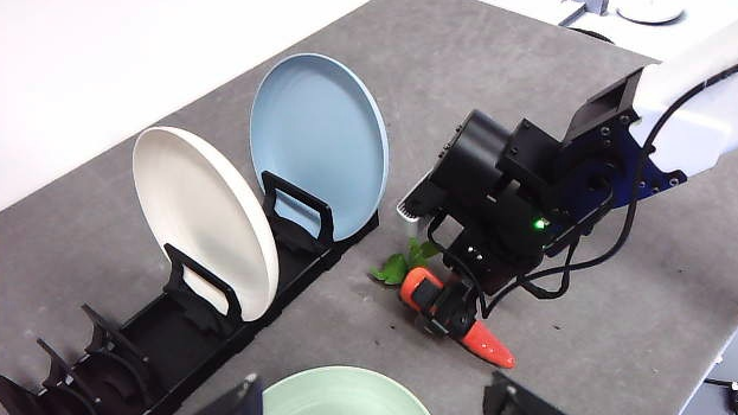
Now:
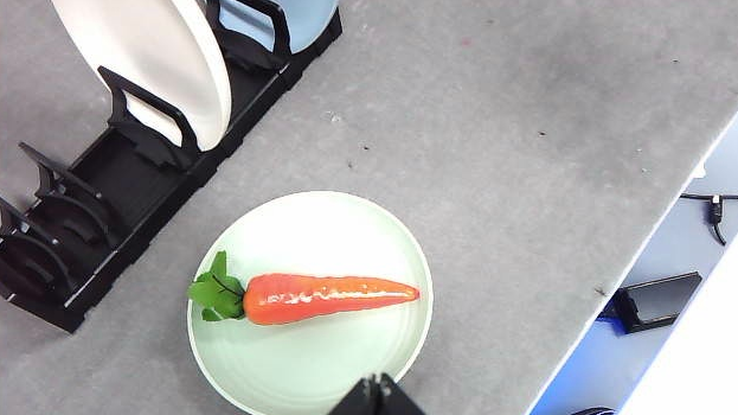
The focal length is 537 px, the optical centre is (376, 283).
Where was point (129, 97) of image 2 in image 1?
[187, 270]
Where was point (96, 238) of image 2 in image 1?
[133, 395]
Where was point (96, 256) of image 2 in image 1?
[130, 414]
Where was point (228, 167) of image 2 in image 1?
[265, 336]
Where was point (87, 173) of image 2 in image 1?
[136, 333]
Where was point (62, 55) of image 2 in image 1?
[132, 225]
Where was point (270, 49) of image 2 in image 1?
[315, 236]
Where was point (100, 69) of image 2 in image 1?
[166, 245]
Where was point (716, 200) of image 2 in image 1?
[735, 387]
